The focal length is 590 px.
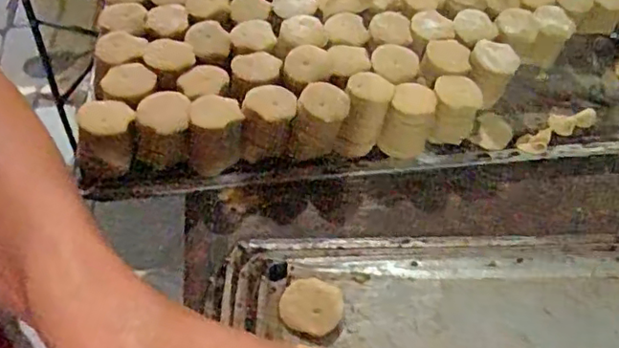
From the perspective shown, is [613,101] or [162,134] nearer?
[162,134]

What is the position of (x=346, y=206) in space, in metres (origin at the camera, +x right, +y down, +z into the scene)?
(0.024, 0.020, 0.374)

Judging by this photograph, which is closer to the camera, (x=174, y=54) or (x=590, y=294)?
(x=590, y=294)

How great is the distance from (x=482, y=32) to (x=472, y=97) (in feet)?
0.20

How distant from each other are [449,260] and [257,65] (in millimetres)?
175

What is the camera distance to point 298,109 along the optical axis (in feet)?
1.21

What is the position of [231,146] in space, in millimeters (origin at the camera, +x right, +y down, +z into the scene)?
(-47, -17, 368)

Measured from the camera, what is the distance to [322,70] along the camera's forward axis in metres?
0.39

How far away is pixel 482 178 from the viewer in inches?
14.92

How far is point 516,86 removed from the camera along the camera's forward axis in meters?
0.41

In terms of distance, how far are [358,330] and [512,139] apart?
17.3 cm

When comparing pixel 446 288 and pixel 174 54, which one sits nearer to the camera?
pixel 446 288

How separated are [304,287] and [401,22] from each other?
20.6cm

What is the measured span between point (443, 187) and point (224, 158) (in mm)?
139

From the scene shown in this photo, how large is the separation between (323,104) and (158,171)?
4.29 inches

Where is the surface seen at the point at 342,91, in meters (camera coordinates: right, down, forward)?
(0.021, -0.053, 0.372)

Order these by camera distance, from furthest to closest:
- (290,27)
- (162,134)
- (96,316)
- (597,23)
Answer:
(597,23)
(290,27)
(162,134)
(96,316)

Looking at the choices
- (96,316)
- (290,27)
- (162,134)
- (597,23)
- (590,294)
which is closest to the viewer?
(96,316)

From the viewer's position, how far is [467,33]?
1.333 feet

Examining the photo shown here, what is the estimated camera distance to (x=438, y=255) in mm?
333

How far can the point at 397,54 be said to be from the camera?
39.8 cm

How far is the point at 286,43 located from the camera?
398 millimetres

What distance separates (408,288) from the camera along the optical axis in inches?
12.73
